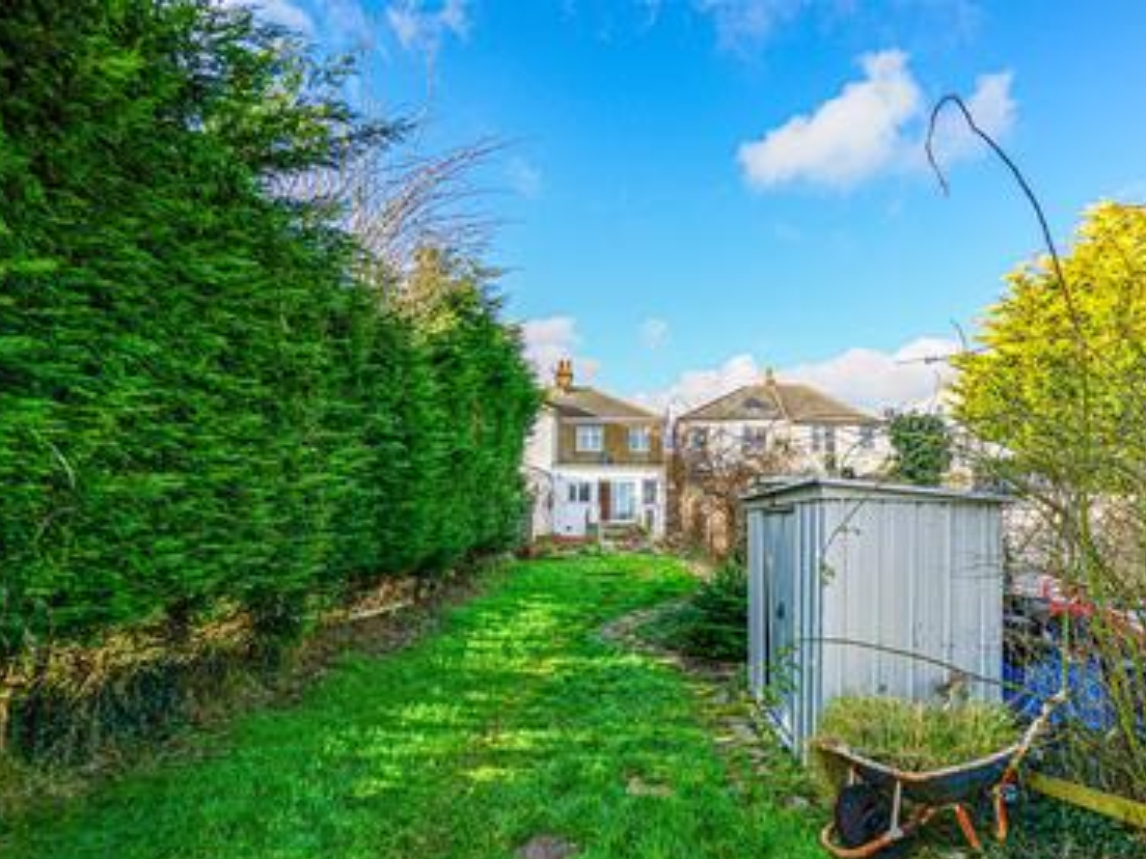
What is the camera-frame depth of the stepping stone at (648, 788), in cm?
403.9
